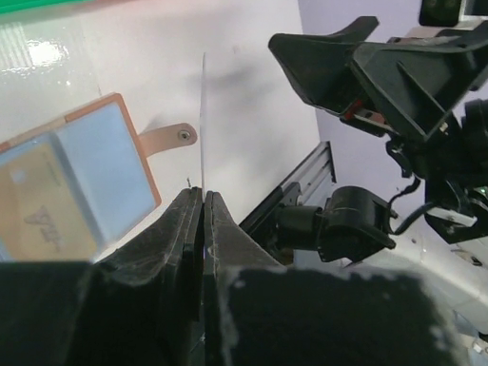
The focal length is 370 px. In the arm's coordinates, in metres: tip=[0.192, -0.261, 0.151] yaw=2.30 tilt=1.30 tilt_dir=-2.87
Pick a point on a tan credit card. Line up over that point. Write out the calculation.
Tan credit card: at (26, 199)
Where the gripper would land: (17, 199)
Offset right in the picture ≈ 0.006 m
Offset up in the picture ≈ 0.000 m
Picture right, in the arm's axes = (cos(yaw), sin(yaw)) = (cos(2.30), sin(2.30)) = (-0.666, 0.746)
Picture up, in the arm's axes = (-sin(yaw), cos(yaw)) = (-0.746, -0.666)
Move = offset right × picture right + offset up × picture up = 0.006 × (-0.666, 0.746) + 0.000 × (-0.746, -0.666) = (-0.004, 0.004) m
New position = tip + move = (0.192, -0.261) + (-0.004, 0.004) = (0.188, -0.257) m
Distance to move = √((-0.004)² + 0.004²) = 0.006 m
Lined up before moving (within 0.02 m)? 0.006 < 0.02, so yes
